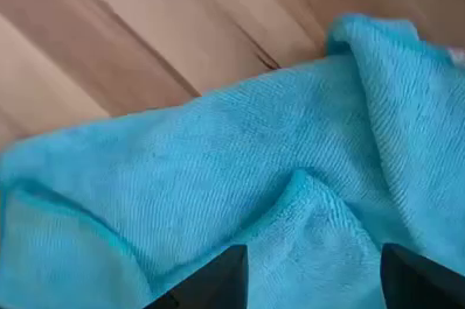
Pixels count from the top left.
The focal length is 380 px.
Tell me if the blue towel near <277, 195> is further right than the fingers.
no
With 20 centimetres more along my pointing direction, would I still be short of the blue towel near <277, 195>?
no
